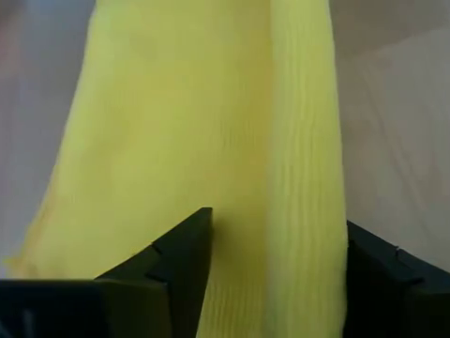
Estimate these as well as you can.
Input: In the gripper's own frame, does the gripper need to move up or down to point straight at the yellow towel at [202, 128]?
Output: up
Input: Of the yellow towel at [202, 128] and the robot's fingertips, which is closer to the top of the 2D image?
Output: the yellow towel at [202, 128]
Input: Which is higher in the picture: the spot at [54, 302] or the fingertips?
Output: the fingertips
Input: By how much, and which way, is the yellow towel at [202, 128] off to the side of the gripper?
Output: left 1.0 inches
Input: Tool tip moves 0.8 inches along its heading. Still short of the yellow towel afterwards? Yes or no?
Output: yes
